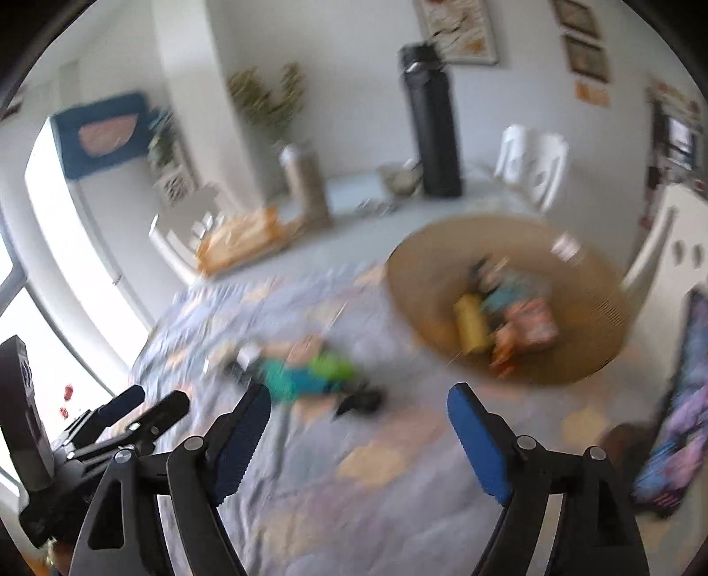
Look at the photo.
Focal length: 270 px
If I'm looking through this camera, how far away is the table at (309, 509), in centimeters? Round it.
About 18cm
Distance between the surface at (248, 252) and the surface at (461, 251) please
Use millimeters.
About 402mm
